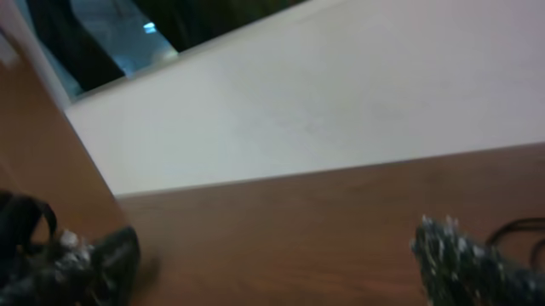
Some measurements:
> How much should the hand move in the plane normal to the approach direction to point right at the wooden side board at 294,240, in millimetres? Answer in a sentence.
The alignment correction needed for the wooden side board at 294,240 in the gripper's own frame is 39 millimetres to the right and 262 millimetres down.
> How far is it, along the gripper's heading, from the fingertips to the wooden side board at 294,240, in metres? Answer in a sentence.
Along the tool axis, the wooden side board at 294,240 sits beyond the tool tip by 0.293 metres.
